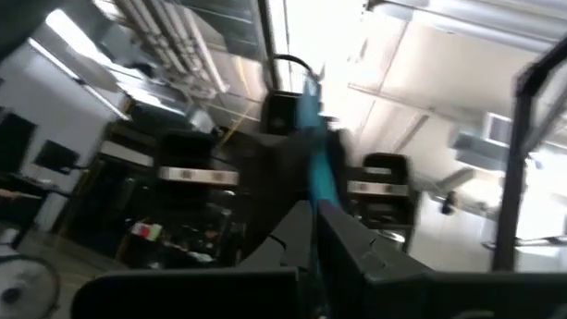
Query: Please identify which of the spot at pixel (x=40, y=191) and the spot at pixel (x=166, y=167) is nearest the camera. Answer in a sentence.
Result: The spot at pixel (x=166, y=167) is nearer.
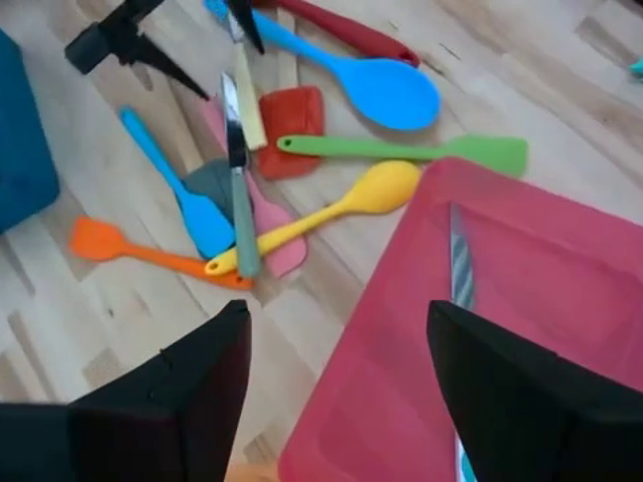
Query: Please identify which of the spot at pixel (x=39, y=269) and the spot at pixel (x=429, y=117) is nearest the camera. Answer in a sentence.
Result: The spot at pixel (x=429, y=117) is nearer.
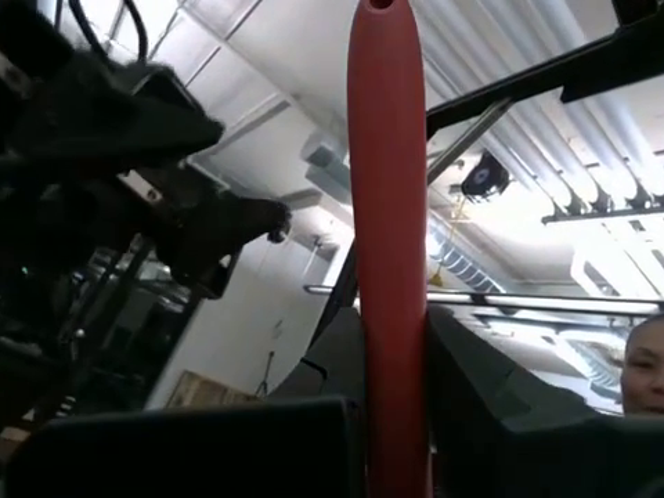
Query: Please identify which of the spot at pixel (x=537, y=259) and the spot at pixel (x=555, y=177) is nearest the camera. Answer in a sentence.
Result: The spot at pixel (x=555, y=177) is nearer.
